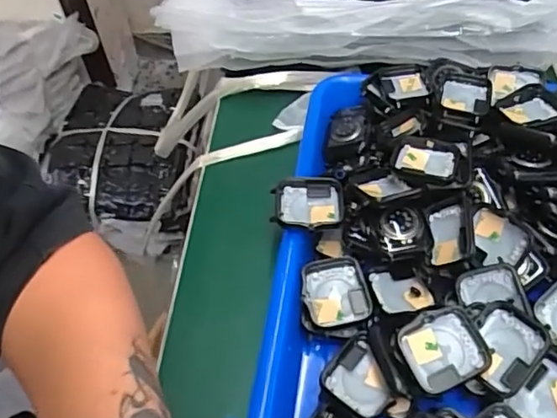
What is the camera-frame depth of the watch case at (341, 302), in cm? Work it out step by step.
Opposite edges: (339, 258), (339, 336)
Actual size parallel to the image plane ≈ 4.6 cm
Size in pixels = 336 - 258 = 78 px
Focal length ≈ 550 px
Distance from the camera = focal length × actual size / size in pixels = 550 × 4.6 / 78 = 32.4 cm
